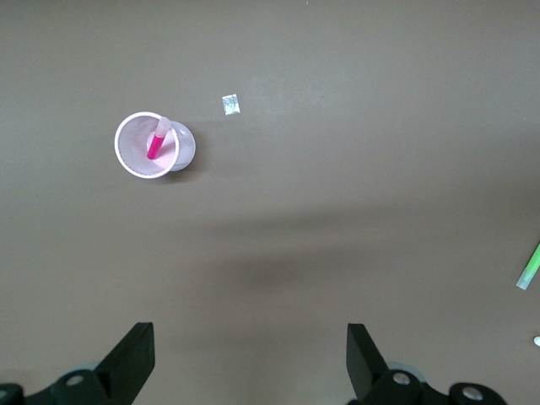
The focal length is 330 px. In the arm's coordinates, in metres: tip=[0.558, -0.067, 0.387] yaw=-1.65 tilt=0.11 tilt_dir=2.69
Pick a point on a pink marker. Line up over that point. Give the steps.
Pink marker: pixel (164, 126)
Spot straight below the gripper: (276, 198)
Offset right in the image ≈ -0.143 m
Offset up in the image ≈ 0.115 m
Image right, in the arm's axes = (cos(yaw), sin(yaw)) = (cos(-1.65), sin(-1.65)) = (-0.079, -0.997)
Image up, in the arm's axes = (-sin(yaw), cos(yaw)) = (0.997, -0.079)
Move = offset right × image right + offset up × image up = -0.143 × (-0.079, -0.997) + 0.115 × (0.997, -0.079) = (0.126, 0.133) m
Goal = tip + move = (0.558, -0.067) + (0.126, 0.133) = (0.684, 0.066) m
Length of the move = √(0.126² + 0.133²) = 0.183 m
Lined up before the move (within 0.02 m)? 0.183 ≥ 0.02, so no
